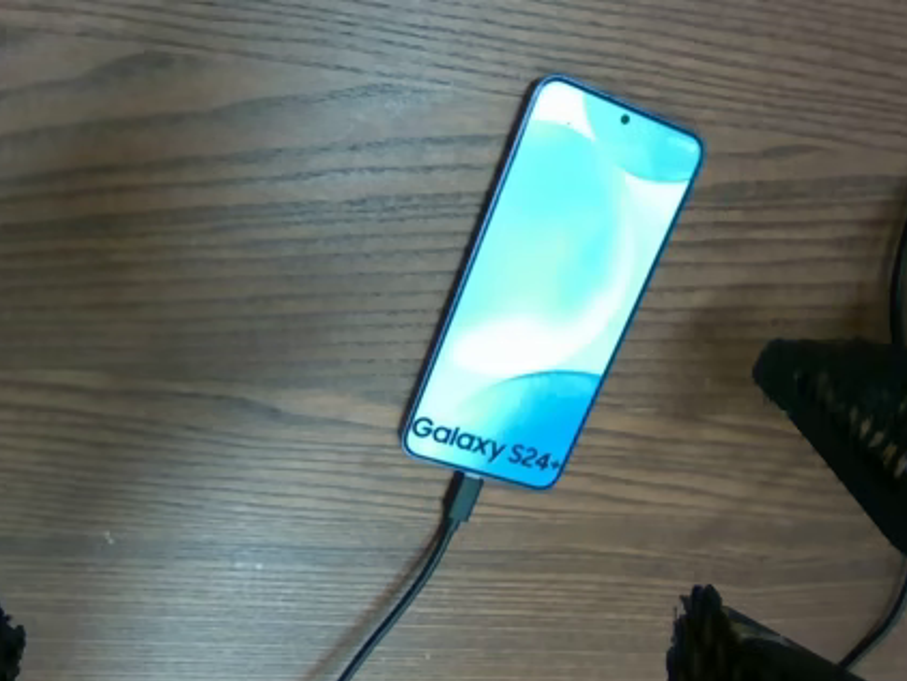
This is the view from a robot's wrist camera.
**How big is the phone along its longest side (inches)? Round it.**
6 in

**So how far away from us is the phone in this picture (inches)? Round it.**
11 in

